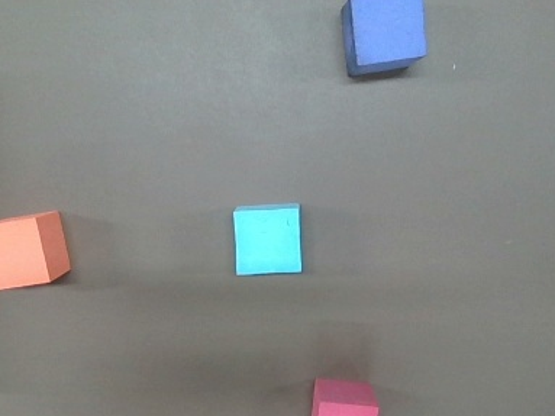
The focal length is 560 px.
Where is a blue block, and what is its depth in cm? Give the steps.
Location: (383, 18)
Edges: (344, 33), (424, 24)
Size in pixels = √((424 - 344)² + (33 - 24)²) = 81 px
Physical size ≈ 6.5 cm
Distance = focal length × physical size / size in pixels = 560 × 6.5 / 81 = 44.9 cm
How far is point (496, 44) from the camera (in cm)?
51.5
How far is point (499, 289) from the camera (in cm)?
57.4
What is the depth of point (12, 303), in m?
0.60
